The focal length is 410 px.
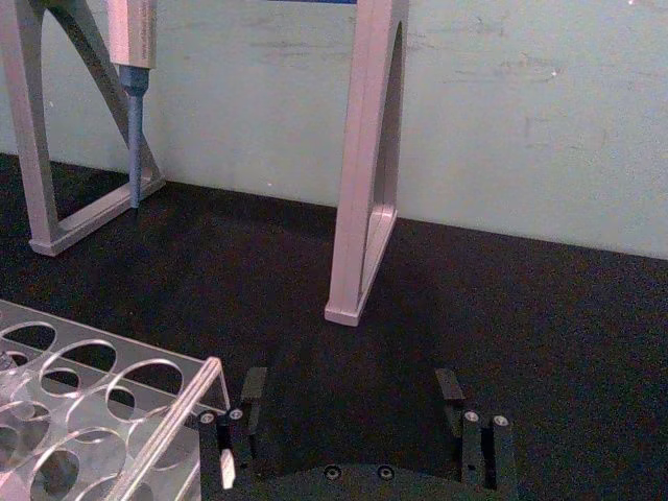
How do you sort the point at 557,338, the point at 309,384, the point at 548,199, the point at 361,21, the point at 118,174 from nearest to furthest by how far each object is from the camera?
the point at 361,21 → the point at 309,384 → the point at 557,338 → the point at 548,199 → the point at 118,174

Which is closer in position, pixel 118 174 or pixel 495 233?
pixel 495 233

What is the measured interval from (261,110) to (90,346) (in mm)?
279

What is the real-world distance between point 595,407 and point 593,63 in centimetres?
26.4

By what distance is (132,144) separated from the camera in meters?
0.289

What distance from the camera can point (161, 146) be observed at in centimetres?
49.1

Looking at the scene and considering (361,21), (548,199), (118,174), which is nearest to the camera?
(361,21)

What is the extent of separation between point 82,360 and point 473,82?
375 millimetres

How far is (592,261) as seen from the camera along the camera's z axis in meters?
0.381

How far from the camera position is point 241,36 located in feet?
1.309

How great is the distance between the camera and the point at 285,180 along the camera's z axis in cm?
47.0

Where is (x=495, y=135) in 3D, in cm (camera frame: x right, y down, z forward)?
(15.1, -10.7, 37.8)

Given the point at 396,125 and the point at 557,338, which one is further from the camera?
the point at 396,125

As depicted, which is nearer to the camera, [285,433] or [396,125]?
[285,433]

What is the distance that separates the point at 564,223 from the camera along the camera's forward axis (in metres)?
0.401

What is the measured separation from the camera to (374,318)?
31.2 centimetres

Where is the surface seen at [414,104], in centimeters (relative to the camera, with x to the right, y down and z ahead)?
(7.8, -13.6, 38.3)

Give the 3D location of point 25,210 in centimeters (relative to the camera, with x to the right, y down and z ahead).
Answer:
(-32.9, -4.4, 43.7)

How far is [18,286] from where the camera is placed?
0.334 metres

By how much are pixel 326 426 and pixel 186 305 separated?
14.9 cm

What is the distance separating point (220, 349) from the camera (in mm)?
284

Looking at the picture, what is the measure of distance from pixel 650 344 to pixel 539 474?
0.152 meters

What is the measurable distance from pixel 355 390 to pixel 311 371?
3.2cm
